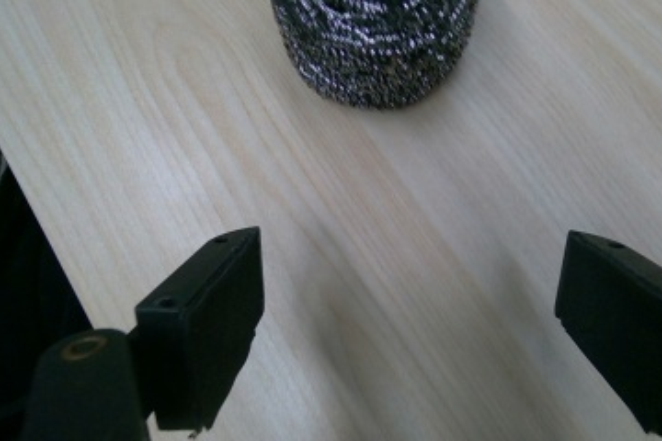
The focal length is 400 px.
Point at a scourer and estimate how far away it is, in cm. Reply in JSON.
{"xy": [376, 46], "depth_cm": 9.8}
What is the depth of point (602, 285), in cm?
7.6
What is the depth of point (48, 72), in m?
0.14
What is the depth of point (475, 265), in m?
0.12
